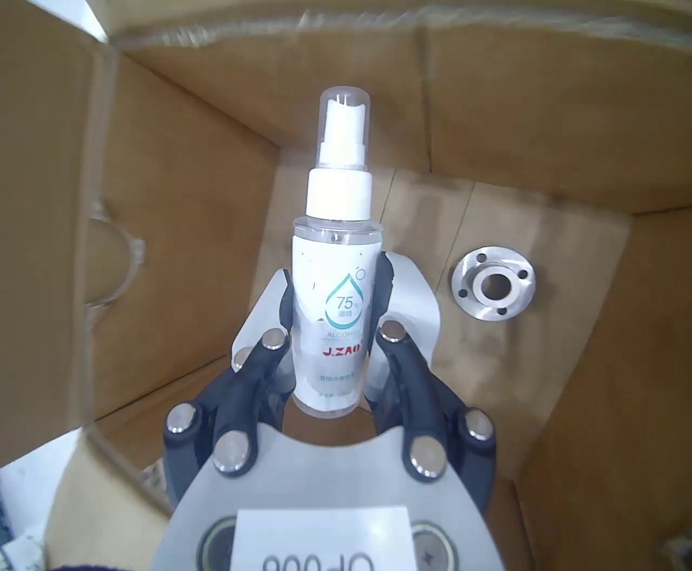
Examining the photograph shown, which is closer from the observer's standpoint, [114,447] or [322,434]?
[114,447]

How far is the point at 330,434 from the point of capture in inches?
8.92

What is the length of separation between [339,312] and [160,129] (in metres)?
0.155

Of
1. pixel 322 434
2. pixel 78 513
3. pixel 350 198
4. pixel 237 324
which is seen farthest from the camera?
pixel 237 324

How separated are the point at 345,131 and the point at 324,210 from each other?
31 millimetres

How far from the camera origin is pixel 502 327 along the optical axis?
0.653 feet

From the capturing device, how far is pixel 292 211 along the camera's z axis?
0.259 m

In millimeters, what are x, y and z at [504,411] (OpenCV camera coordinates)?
(137, 107, 206)

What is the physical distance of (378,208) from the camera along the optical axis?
0.225 metres

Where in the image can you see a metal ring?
(493, 284)

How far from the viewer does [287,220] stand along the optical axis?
26.3 cm

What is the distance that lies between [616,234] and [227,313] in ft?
1.049

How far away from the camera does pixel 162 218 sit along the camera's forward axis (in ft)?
0.558

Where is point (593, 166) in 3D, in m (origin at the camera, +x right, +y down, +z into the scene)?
(0.123, -0.055, 0.114)

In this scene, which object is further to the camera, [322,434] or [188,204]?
[322,434]

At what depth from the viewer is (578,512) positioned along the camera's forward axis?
0.136 metres

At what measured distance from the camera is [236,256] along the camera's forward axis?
0.246 metres

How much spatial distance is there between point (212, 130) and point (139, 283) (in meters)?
0.117

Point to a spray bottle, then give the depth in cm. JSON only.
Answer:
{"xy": [334, 254], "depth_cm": 10.4}
